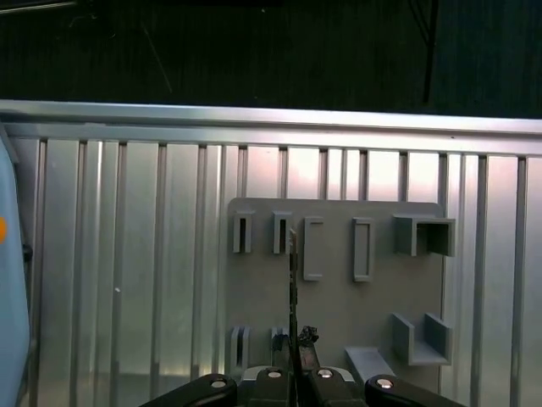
- How far away from the viewer does the spot at (339, 314) sit? A rough figure will do.
- around 321mm
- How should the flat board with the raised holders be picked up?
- By its outer edges, gently
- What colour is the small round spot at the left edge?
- Orange
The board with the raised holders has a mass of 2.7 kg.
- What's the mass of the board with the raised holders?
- 2.7 kg
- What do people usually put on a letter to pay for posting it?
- A postage stamp
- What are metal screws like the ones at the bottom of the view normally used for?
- They hold parts firmly together.
